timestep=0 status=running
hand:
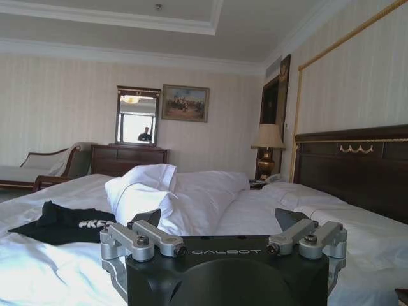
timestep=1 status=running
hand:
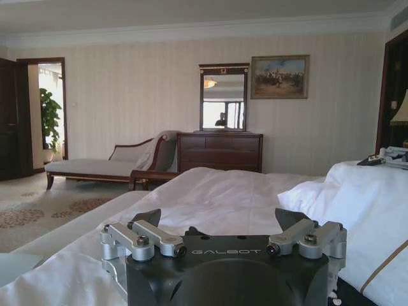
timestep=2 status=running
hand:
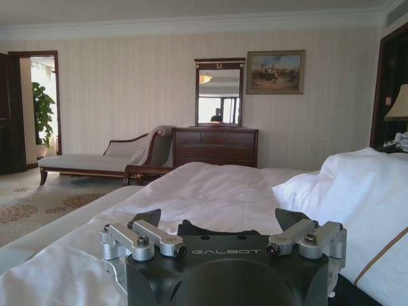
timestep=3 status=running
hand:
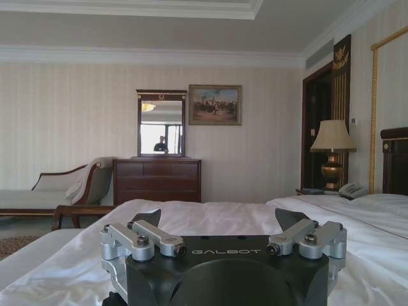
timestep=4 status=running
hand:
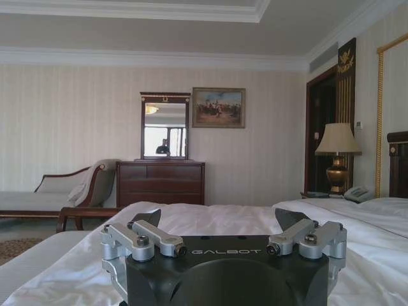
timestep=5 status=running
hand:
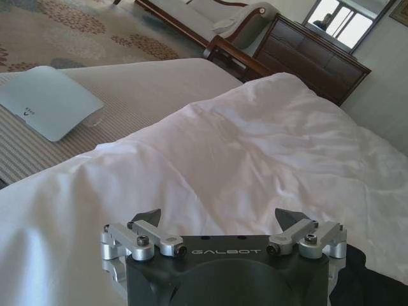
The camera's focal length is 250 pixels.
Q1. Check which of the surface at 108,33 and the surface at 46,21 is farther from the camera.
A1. The surface at 108,33

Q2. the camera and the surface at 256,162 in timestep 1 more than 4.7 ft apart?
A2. Yes

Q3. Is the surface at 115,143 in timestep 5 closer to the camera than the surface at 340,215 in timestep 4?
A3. Yes

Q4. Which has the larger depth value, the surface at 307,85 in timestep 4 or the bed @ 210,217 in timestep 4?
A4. The surface at 307,85 in timestep 4

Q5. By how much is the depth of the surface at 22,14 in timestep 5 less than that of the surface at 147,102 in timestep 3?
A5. 5.8 ft

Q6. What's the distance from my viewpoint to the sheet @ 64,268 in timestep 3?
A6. 2.6 ft

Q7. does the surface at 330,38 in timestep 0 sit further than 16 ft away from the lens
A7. No

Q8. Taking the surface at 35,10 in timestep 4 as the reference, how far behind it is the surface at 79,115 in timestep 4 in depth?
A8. 3.1 ft

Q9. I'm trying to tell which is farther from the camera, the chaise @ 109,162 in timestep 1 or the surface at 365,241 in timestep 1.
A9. The chaise @ 109,162 in timestep 1

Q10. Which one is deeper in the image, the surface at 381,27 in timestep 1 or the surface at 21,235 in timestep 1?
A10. The surface at 381,27 in timestep 1

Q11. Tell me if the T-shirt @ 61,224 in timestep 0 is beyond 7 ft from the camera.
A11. No

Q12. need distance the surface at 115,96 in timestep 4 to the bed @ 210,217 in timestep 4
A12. 9.1 ft

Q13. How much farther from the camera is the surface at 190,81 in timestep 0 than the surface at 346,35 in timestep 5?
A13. 4.6 ft

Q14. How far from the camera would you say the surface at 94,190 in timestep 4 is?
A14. 9.6 ft

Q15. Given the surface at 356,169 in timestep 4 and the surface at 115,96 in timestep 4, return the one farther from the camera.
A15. The surface at 115,96 in timestep 4

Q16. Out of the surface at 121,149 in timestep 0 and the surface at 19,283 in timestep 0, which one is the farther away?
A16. The surface at 121,149 in timestep 0

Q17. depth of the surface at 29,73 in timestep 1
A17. 13.8 ft

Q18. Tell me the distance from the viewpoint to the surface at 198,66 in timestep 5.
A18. 4.5 ft

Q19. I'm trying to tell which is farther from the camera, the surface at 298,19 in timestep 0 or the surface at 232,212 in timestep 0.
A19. The surface at 298,19 in timestep 0

